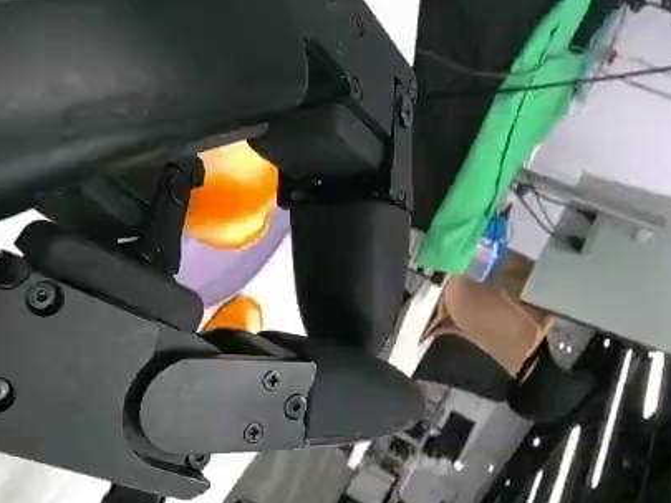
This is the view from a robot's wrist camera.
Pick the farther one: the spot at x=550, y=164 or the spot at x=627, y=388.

The more distant is the spot at x=627, y=388.

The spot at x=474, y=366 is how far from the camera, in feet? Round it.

Depth: 7 feet.

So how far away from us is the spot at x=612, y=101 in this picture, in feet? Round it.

It's roughly 7 feet from the lens.

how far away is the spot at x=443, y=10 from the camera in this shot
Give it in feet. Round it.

Roughly 3 feet.

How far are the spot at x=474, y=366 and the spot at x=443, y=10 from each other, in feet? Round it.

Roughly 5 feet.

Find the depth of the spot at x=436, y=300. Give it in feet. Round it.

Looks like 5 feet.

